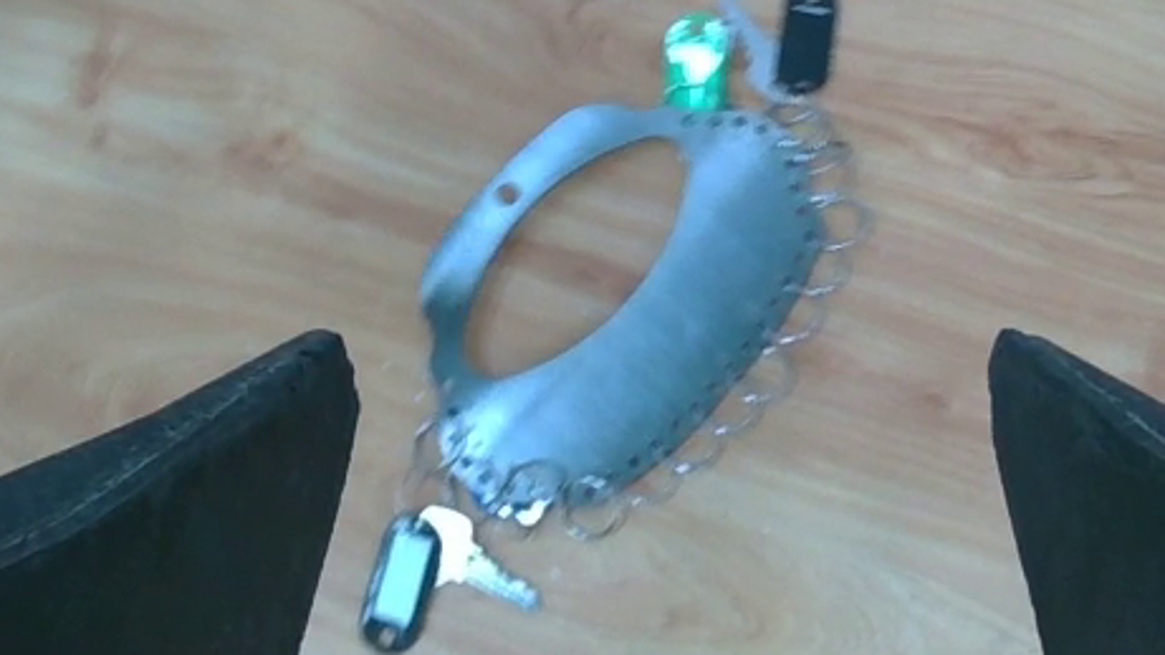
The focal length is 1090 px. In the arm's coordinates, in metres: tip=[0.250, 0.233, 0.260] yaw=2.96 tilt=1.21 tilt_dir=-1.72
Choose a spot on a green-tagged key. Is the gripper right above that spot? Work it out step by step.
Green-tagged key: pixel (696, 44)
Spot straight below the gripper: (721, 503)
Offset right in the picture ≈ -0.006 m
Offset up in the picture ≈ 0.173 m
Picture right, in the arm's axes = (cos(yaw), sin(yaw)) = (cos(2.96), sin(2.96)) = (-0.984, 0.181)
Picture up, in the arm's axes = (-sin(yaw), cos(yaw)) = (-0.181, -0.984)
Move = offset right × picture right + offset up × picture up = -0.006 × (-0.984, 0.181) + 0.173 × (-0.181, -0.984) = (-0.025, -0.171) m
Goal = tip + move = (0.250, 0.233) + (-0.025, -0.171) = (0.225, 0.062) m
Length of the move = √((-0.025)² + (-0.171)²) = 0.173 m
Lined up (within 0.02 m)? 0.173 ≥ 0.02, so no
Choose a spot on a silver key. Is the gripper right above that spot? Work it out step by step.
Silver key: pixel (466, 562)
Spot straight below the gripper: (721, 503)
Offset right in the picture ≈ -0.090 m
Offset up in the picture ≈ -0.020 m
Picture right, in the arm's axes = (cos(yaw), sin(yaw)) = (cos(2.96), sin(2.96)) = (-0.984, 0.181)
Picture up, in the arm's axes = (-sin(yaw), cos(yaw)) = (-0.181, -0.984)
Move = offset right × picture right + offset up × picture up = -0.090 × (-0.984, 0.181) + (-0.020) × (-0.181, -0.984) = (0.092, 0.003) m
Goal = tip + move = (0.250, 0.233) + (0.092, 0.003) = (0.342, 0.236) m
Length of the move = √(0.092² + 0.003²) = 0.092 m
Lined up (within 0.02 m)? 0.092 ≥ 0.02, so no
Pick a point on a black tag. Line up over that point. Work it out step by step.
Black tag: pixel (814, 11)
Spot straight below the gripper: (721, 503)
Offset right in the picture ≈ 0.041 m
Offset up in the picture ≈ 0.191 m
Picture right, in the arm's axes = (cos(yaw), sin(yaw)) = (cos(2.96), sin(2.96)) = (-0.984, 0.181)
Picture up, in the arm's axes = (-sin(yaw), cos(yaw)) = (-0.181, -0.984)
Move = offset right × picture right + offset up × picture up = 0.041 × (-0.984, 0.181) + 0.191 × (-0.181, -0.984) = (-0.075, -0.181) m
Goal = tip + move = (0.250, 0.233) + (-0.075, -0.181) = (0.175, 0.052) m
Length of the move = √((-0.075)² + (-0.181)²) = 0.196 m
Already lined up (within 0.02 m)? 0.196 ≥ 0.02, so no
